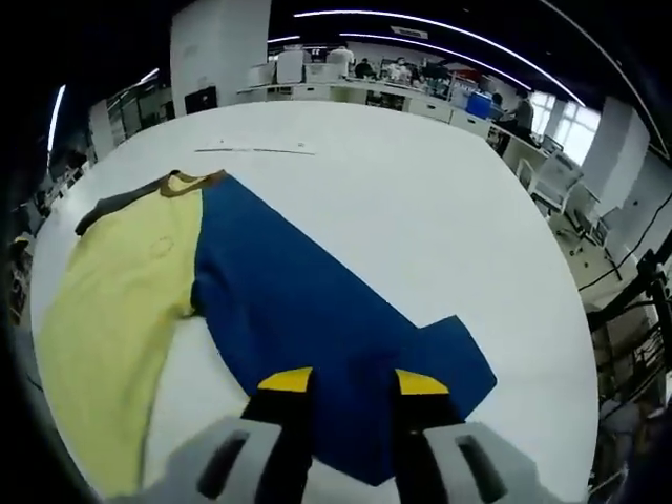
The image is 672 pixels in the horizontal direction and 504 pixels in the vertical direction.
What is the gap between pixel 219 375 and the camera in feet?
0.377

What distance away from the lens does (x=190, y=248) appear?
17.2cm

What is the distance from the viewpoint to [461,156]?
0.414 m

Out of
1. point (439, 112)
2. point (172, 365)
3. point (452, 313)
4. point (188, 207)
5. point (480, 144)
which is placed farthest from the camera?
point (439, 112)

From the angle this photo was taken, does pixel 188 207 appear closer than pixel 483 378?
No

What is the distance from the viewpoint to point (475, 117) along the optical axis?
1433 mm

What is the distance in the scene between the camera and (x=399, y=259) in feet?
0.629

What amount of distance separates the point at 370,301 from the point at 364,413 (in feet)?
0.265

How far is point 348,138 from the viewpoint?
39.4 centimetres

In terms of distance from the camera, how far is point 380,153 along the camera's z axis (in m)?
0.350

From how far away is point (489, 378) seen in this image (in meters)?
0.122

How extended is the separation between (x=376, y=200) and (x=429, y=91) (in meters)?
5.561

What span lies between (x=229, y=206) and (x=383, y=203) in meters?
0.178

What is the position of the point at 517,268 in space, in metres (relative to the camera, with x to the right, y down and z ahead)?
(0.195, 0.000, 0.201)

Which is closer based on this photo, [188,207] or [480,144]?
[188,207]

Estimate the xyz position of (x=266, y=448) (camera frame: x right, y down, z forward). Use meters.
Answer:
(-0.023, 0.052, 0.045)

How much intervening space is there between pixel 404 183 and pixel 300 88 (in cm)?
217.2
